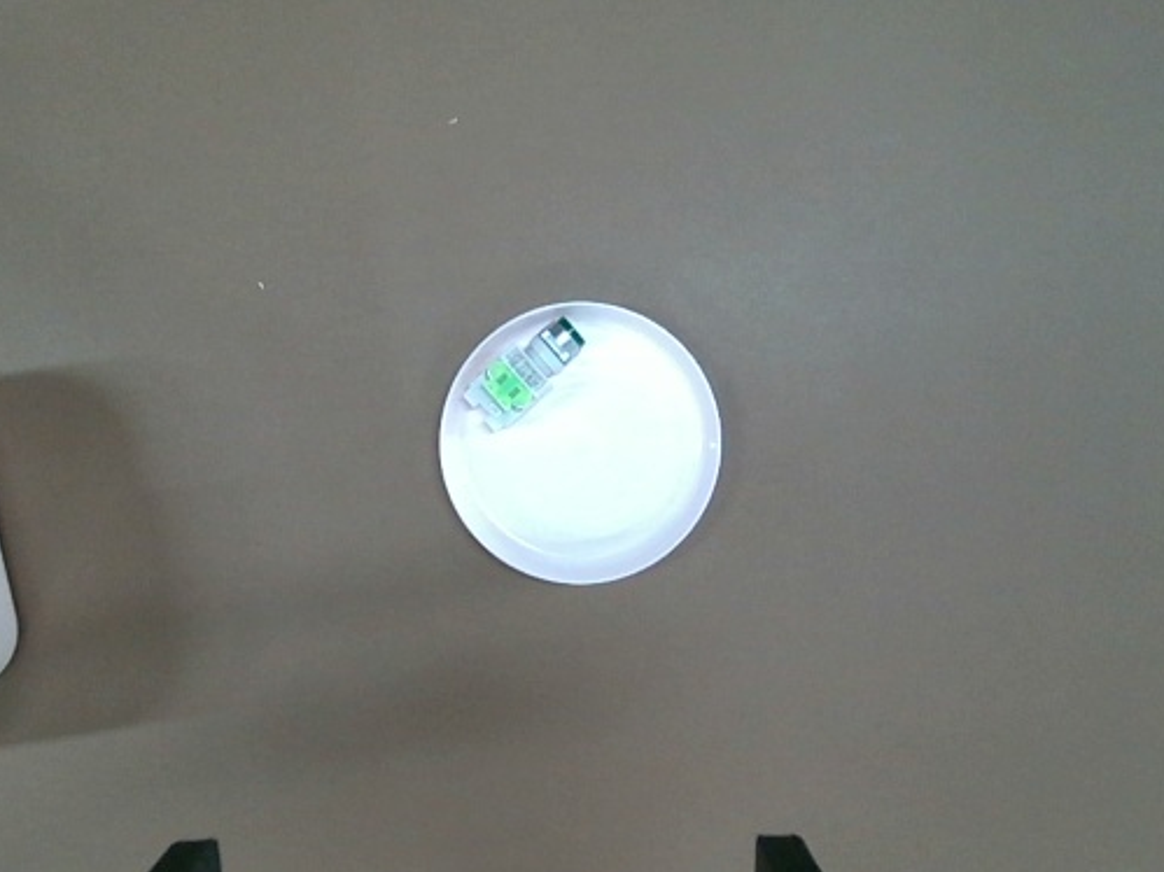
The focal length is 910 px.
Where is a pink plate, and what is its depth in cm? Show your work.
Position in the image: (602, 476)
Opposite edges: (580, 301), (580, 584)
Apparent size = 584 - 301 = 283 px
Physical size ≈ 18.6 cm
Distance from the camera = focal length * physical size / apparent size = 910 * 18.6 / 283 = 59.8 cm
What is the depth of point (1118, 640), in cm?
60.6
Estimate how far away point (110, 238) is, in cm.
60.7
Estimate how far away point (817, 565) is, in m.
0.610
